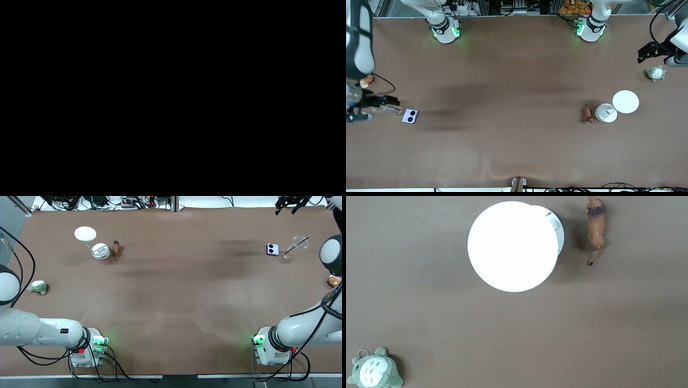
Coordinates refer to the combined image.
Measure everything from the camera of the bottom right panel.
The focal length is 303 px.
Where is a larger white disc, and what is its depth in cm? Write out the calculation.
Location: (512, 247)
Opposite edges: (468, 237), (558, 256)
Size in pixels = sqrt((558 - 468)**2 + (256 - 237)**2) = 92 px
True size ~ 11.6 cm
Distance = focal length * true size / size in pixels = 303 * 11.6 / 92 = 38.2 cm
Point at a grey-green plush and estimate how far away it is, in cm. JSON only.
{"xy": [375, 373], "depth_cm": 61.9}
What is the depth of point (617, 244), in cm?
59.9
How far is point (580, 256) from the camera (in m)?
0.608
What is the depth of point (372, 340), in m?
0.670
